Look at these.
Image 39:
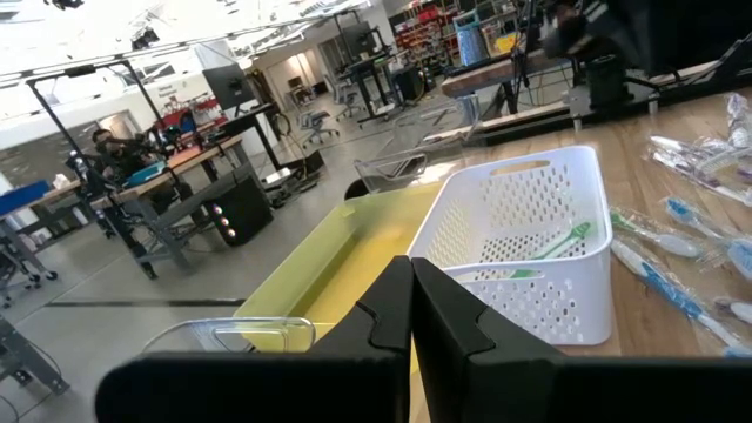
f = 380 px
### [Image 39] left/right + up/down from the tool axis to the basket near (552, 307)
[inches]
right: 4.3 inches; down: 3.7 inches

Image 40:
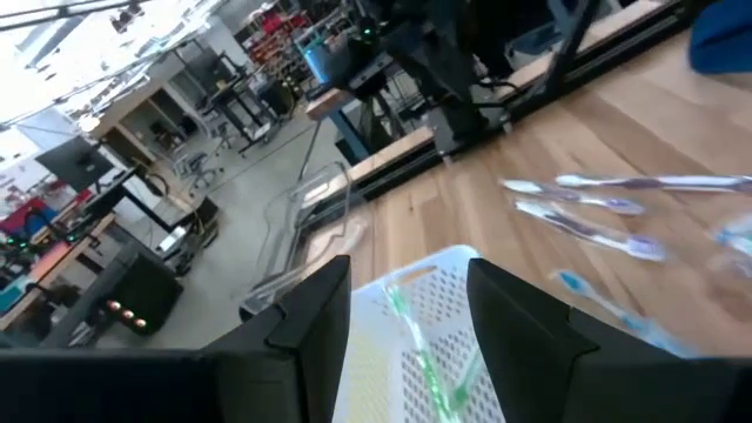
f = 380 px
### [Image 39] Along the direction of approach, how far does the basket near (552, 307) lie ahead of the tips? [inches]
5.0 inches

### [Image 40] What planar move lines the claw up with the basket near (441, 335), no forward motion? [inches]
right: 2.1 inches; down: 7.7 inches

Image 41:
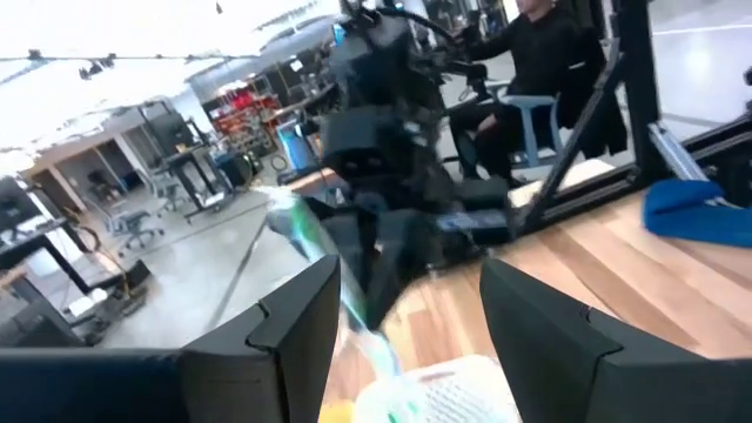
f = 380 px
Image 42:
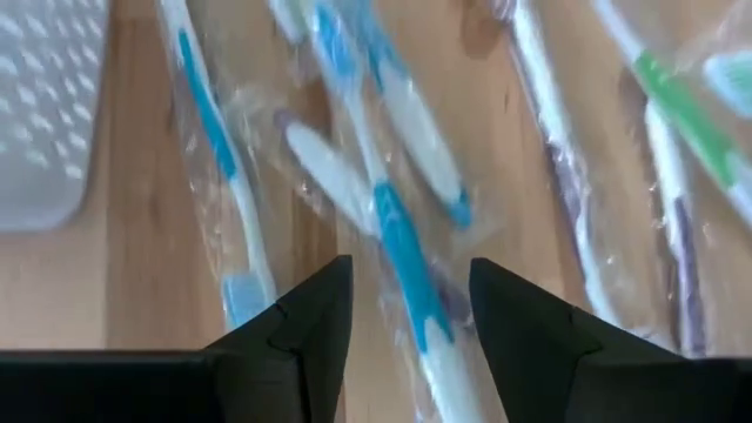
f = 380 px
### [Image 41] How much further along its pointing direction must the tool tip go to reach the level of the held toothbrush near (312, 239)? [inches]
3.0 inches

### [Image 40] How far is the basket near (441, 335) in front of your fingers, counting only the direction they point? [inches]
9.1 inches

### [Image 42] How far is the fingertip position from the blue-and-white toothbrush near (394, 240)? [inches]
1.2 inches

